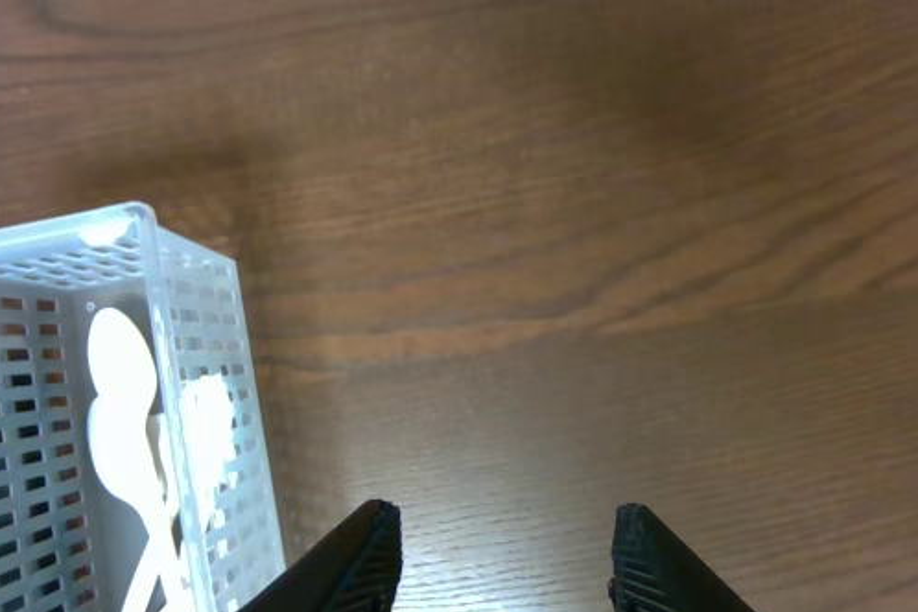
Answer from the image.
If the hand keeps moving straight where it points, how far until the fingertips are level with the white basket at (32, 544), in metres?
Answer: 0.152m
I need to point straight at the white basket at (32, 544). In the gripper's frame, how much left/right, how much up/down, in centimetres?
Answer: 23.8cm left, 15.1cm down
